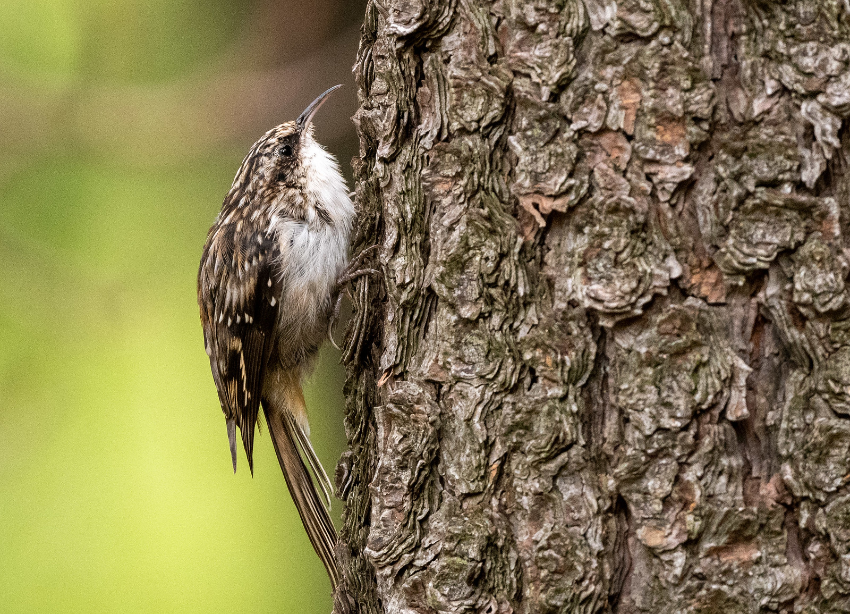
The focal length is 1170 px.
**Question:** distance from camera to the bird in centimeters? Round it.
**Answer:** Around 29 centimetres

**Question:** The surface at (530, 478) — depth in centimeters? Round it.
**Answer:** Around 20 centimetres

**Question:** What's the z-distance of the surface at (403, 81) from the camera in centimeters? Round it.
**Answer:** Around 21 centimetres

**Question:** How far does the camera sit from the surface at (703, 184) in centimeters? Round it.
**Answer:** Around 19 centimetres

